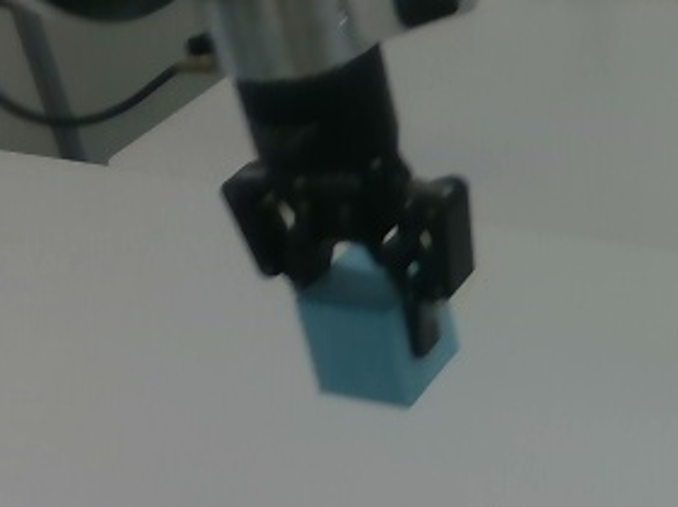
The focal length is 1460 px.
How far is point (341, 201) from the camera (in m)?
0.738
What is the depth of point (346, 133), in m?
0.706
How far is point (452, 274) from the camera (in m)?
0.748
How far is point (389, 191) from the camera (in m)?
0.731
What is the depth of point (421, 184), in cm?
73.5
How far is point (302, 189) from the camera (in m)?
0.754
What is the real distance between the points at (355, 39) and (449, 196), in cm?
9.2
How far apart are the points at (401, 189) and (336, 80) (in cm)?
6.7
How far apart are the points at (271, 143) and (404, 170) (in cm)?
6.9
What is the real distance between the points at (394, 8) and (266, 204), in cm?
14.8
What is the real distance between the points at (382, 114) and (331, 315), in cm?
14.3
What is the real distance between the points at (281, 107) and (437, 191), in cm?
8.8
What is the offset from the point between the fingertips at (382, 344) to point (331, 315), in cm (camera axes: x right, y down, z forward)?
-2.9, -1.6, 0.5
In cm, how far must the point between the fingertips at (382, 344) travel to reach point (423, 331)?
4.1
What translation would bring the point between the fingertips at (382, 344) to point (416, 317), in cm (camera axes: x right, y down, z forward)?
2.2, -1.5, -3.8
